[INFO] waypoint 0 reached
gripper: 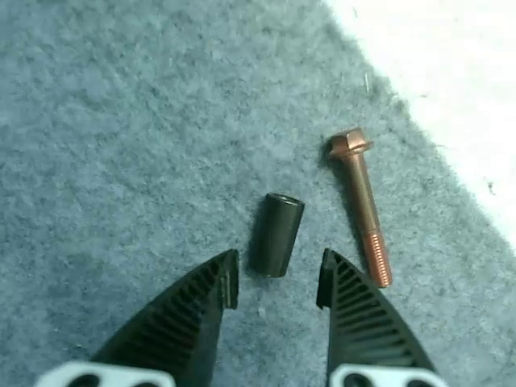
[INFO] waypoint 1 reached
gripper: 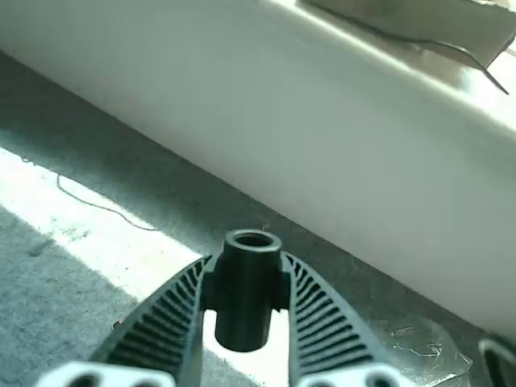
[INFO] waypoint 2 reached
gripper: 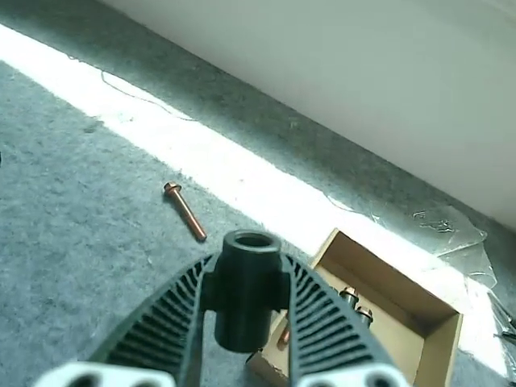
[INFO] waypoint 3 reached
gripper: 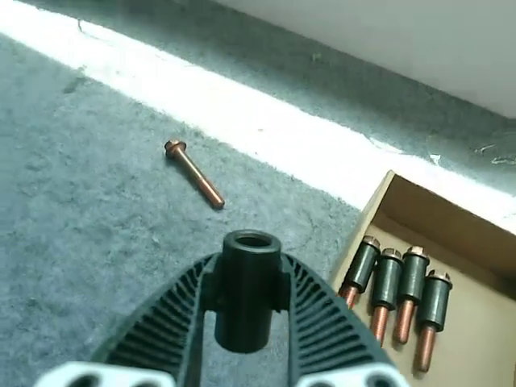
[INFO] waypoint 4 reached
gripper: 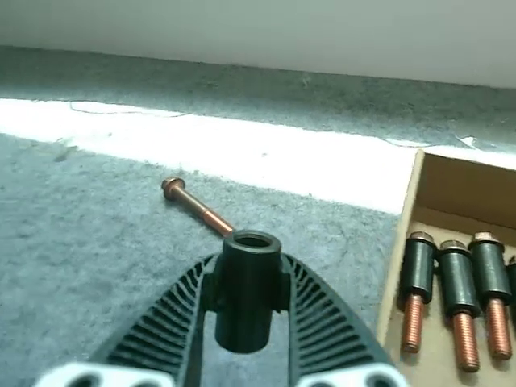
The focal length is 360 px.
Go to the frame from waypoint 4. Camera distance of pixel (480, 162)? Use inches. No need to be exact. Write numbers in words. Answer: Nine inches.
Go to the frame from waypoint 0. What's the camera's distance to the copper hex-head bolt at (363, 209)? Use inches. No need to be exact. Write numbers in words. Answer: Six inches.
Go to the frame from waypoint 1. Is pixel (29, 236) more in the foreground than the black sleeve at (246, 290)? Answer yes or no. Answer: No.
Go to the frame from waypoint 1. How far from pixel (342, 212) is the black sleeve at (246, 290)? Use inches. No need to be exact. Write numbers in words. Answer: Fifteen inches.
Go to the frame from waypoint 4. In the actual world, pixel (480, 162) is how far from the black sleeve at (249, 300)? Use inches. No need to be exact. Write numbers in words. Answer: Eight inches.
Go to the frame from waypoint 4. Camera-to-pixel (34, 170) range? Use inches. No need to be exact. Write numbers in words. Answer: Thirteen inches.
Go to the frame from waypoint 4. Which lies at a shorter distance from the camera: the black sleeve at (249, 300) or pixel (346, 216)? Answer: The black sleeve at (249, 300).
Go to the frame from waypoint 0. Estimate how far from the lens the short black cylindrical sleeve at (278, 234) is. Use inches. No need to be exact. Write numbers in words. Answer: Six inches.
